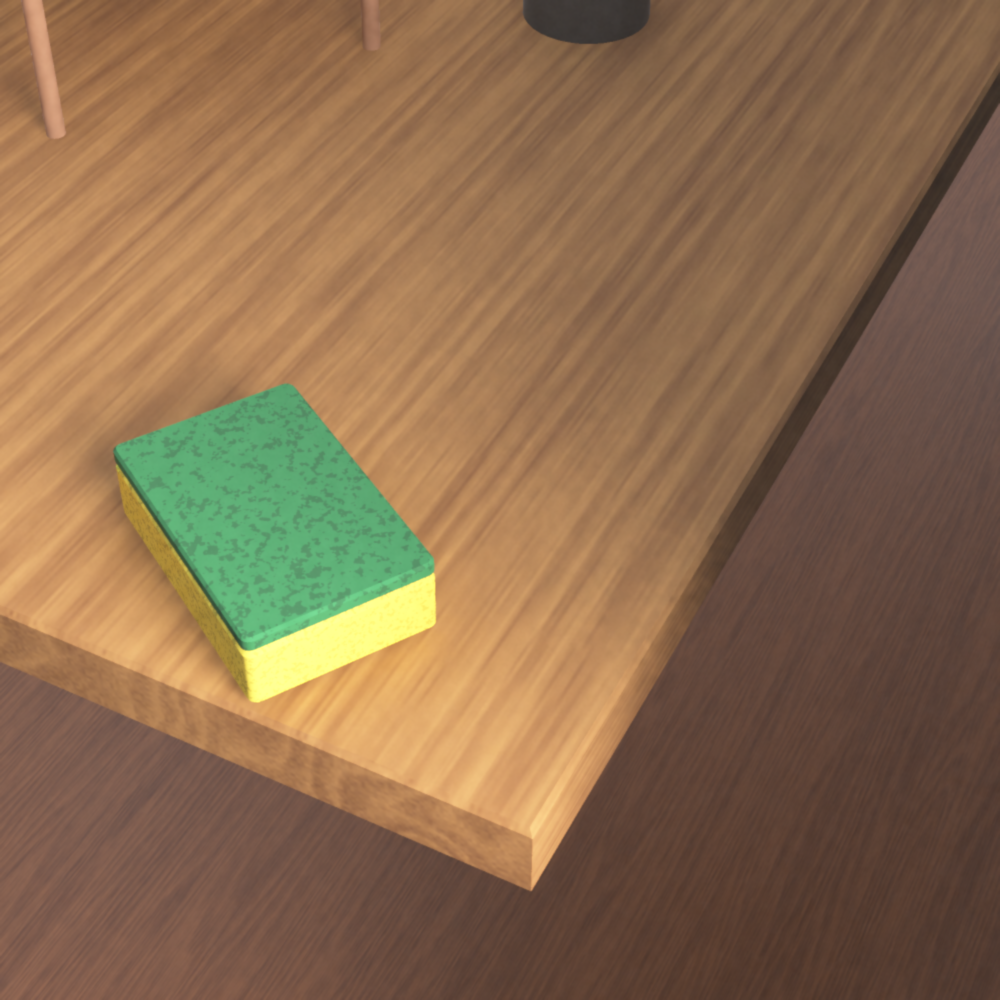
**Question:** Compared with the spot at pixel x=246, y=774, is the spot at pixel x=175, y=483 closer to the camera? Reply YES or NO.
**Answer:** YES

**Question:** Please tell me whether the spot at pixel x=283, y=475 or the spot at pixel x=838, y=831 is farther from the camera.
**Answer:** spot at pixel x=838, y=831

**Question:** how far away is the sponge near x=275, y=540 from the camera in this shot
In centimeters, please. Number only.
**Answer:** 57.4

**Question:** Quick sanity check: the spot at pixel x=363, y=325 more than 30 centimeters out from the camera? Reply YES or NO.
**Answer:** YES

